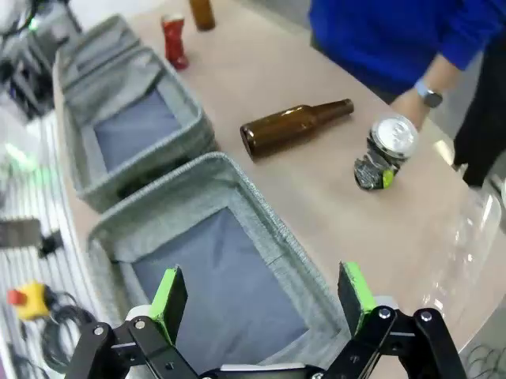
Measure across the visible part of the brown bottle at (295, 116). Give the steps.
True size ≈ 4.6 cm
Endpoints: (292, 107), (302, 135)
Apparent size = √((302 - 292)² + (135 - 107)²) = 30 px
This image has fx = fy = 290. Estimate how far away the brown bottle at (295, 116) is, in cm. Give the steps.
Distance from the camera = focal length · true size / apparent size = 290 · 4.6 / 30 = 44.5 cm
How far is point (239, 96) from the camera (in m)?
0.528
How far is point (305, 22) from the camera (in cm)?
200.1
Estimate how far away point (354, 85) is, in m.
0.517
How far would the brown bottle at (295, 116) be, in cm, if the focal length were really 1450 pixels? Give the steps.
Distance from the camera = focal length · true size / apparent size = 1450 · 4.6 / 30 = 222.3 cm
